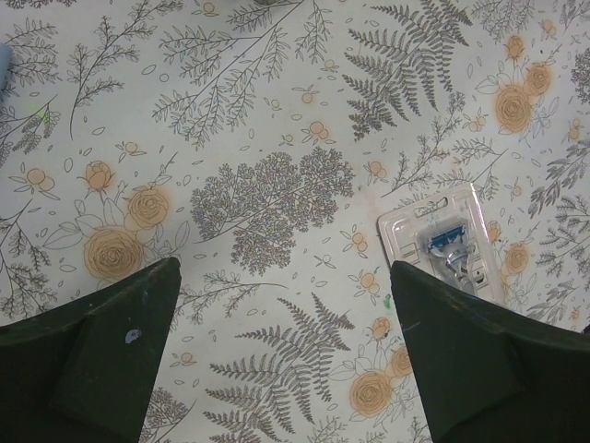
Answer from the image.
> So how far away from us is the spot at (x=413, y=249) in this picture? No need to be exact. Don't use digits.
Thirty-one centimetres.
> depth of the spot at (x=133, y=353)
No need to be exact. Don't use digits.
Eleven centimetres.
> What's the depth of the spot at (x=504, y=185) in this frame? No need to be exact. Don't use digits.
Thirty-four centimetres.
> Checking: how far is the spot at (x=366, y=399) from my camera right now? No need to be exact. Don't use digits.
Thirty-one centimetres.
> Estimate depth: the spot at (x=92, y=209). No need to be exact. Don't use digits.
Twenty-five centimetres.
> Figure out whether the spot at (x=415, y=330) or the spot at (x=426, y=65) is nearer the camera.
The spot at (x=415, y=330).
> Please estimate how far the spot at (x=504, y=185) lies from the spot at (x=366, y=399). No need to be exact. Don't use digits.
Twenty-three centimetres.
